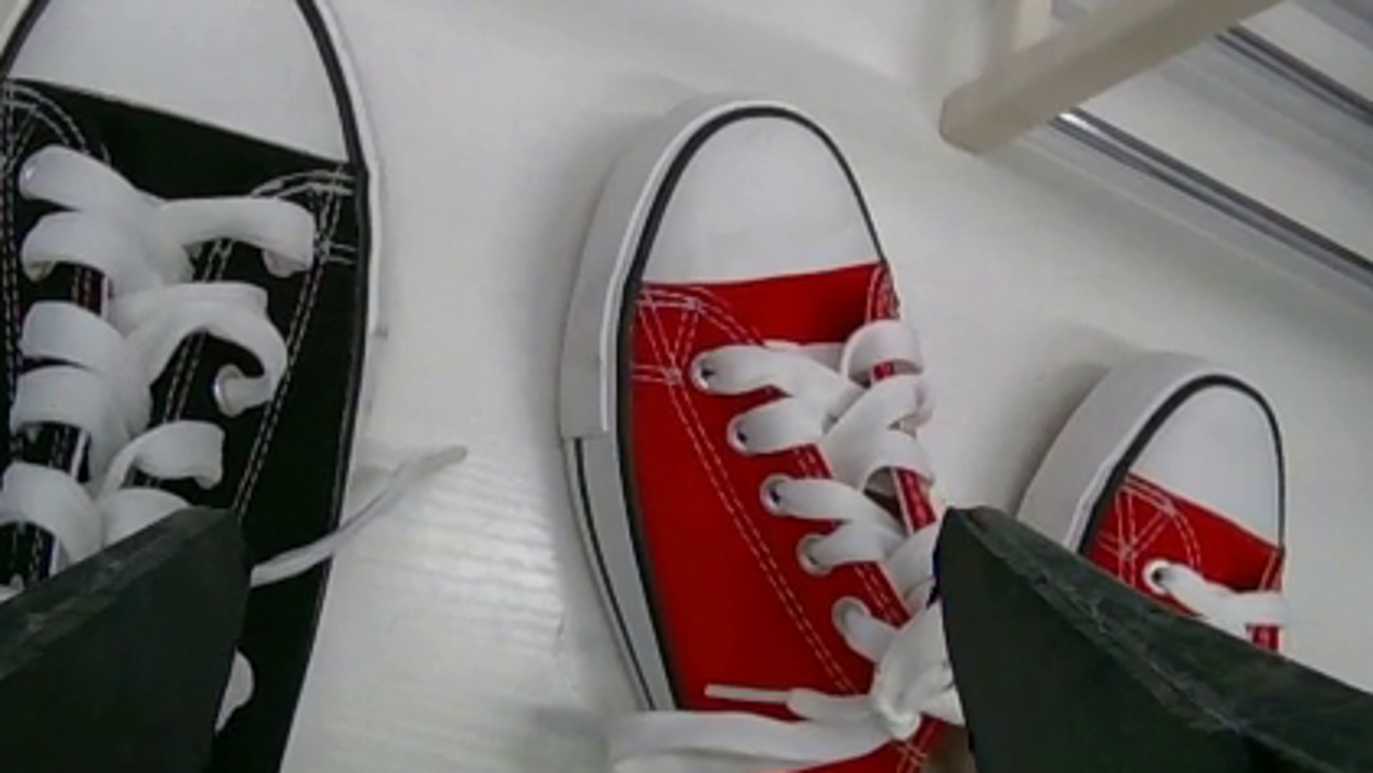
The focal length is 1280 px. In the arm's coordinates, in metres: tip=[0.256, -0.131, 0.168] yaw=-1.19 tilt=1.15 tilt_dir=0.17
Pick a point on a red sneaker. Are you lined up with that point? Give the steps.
Red sneaker: at (1162, 490)
Spot straight below the gripper: (323, 604)
Gap right in the picture ~ 0.215 m
Gap up in the picture ~ 0.031 m
Picture right, in the arm's axes = (cos(yaw), sin(yaw)) = (cos(-1.19), sin(-1.19)) = (0.372, -0.928)
Picture up, in the arm's axes = (-sin(yaw), cos(yaw)) = (0.928, 0.372)
Move = gap right * picture right + gap up * picture up = 0.215 * (0.372, -0.928) + 0.031 * (0.928, 0.372) = (0.109, -0.188) m
Target = tip + move = (0.256, -0.131) + (0.109, -0.188) = (0.365, -0.319) m
Length of the move = sqrt(0.109**2 + (-0.188)**2) = 0.217 m
Lined up (within 0.02 m)? 0.217 >= 0.02, so no
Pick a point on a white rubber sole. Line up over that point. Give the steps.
White rubber sole: at (588, 428)
Spot straight below the gripper: (323, 604)
Gap right in the picture ~ 0.057 m
Gap up in the picture ~ 0.042 m
Picture right, in the arm's axes = (cos(yaw), sin(yaw)) = (cos(-1.19), sin(-1.19)) = (0.372, -0.928)
Picture up, in the arm's axes = (-sin(yaw), cos(yaw)) = (0.928, 0.372)
Move = gap right * picture right + gap up * picture up = 0.057 * (0.372, -0.928) + 0.042 * (0.928, 0.372) = (0.060, -0.037) m
Target = tip + move = (0.256, -0.131) + (0.060, -0.037) = (0.316, -0.168) m
Length of the move = sqrt(0.060**2 + (-0.037)**2) = 0.070 m
Lined up before moving (within 0.02 m)? 0.070 >= 0.02, so no
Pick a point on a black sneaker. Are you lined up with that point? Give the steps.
Black sneaker: at (161, 246)
Spot straight below the gripper: (323, 604)
Gap right in the picture ~ -0.044 m
Gap up in the picture ~ 0.063 m
Picture right, in the arm's axes = (cos(yaw), sin(yaw)) = (cos(-1.19), sin(-1.19)) = (0.372, -0.928)
Picture up, in the arm's axes = (-sin(yaw), cos(yaw)) = (0.928, 0.372)
Move = gap right * picture right + gap up * picture up = -0.044 * (0.372, -0.928) + 0.063 * (0.928, 0.372) = (0.042, 0.064) m
Target = tip + move = (0.256, -0.131) + (0.042, 0.064) = (0.298, -0.067) m
Length of the move = sqrt(0.042**2 + 0.064**2) = 0.077 m
Lined up (within 0.02 m)? 0.077 >= 0.02, so no
